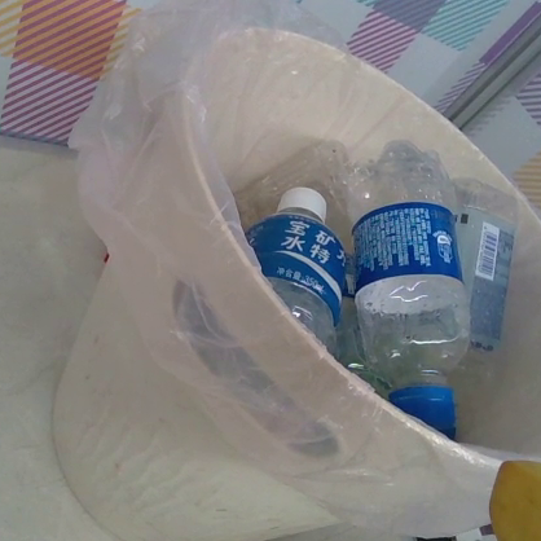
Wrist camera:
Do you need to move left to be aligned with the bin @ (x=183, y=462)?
Yep.
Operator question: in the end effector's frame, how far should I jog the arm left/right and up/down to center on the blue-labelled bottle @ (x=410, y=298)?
It's 88mm to the right and 38mm down in the gripper's frame.
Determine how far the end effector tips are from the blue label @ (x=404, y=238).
Estimated at 198mm.
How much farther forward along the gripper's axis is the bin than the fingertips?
Something like 121mm.
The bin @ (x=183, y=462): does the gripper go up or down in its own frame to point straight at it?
For pointing at the bin @ (x=183, y=462), the required vertical shift in the tool frame is down.
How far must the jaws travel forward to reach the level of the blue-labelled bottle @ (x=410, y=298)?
158mm ahead.
